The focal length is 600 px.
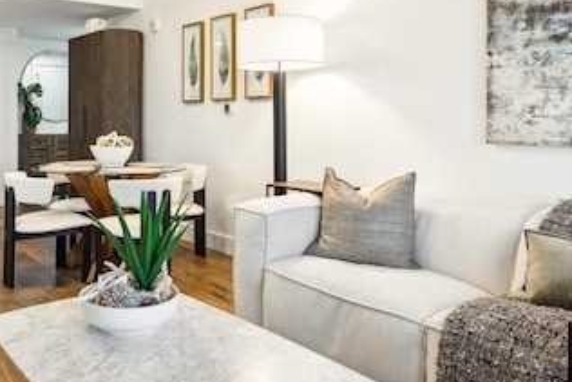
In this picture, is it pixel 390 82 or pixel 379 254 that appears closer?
pixel 379 254

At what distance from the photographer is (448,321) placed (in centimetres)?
210

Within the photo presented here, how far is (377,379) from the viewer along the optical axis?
90.9 inches

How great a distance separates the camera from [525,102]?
2.98 m

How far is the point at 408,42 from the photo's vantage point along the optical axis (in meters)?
3.52

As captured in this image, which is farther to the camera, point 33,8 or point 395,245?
point 33,8

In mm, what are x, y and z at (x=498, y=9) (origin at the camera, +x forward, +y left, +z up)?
(3060, -989, 858)

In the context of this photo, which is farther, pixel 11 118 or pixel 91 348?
pixel 11 118

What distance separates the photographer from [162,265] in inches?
70.3

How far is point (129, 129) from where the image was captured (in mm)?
5868

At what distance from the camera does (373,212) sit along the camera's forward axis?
9.24 feet

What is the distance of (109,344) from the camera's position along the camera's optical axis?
5.35 ft

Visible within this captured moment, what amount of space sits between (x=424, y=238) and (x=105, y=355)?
174 centimetres

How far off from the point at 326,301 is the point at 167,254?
3.16 feet

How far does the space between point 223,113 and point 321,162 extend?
1213mm

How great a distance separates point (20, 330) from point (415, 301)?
4.53 ft

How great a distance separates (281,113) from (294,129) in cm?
39

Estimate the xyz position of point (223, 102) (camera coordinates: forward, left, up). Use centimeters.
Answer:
(493, 52, 73)

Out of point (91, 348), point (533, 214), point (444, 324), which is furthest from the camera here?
point (533, 214)

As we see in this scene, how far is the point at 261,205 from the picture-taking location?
9.55 ft

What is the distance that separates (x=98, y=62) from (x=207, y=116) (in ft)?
5.04

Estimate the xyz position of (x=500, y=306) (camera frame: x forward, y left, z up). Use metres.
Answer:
(2.11, -0.70, -0.38)

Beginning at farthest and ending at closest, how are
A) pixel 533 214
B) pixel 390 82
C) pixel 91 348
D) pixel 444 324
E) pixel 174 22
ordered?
pixel 174 22 → pixel 390 82 → pixel 533 214 → pixel 444 324 → pixel 91 348
